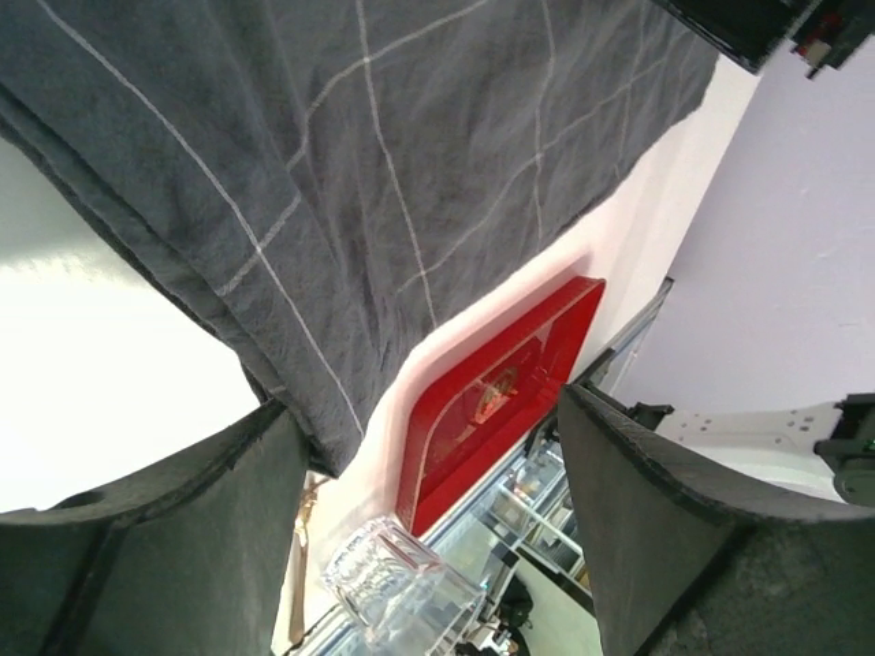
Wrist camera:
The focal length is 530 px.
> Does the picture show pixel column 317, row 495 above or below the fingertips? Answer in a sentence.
In the picture, pixel column 317, row 495 is below the fingertips.
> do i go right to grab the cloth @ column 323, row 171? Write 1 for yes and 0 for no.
0
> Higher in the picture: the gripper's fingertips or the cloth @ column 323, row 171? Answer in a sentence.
The cloth @ column 323, row 171 is higher in the picture.
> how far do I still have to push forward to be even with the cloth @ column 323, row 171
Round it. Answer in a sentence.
The approach-axis offset between the TCP and the cloth @ column 323, row 171 is 6 cm.
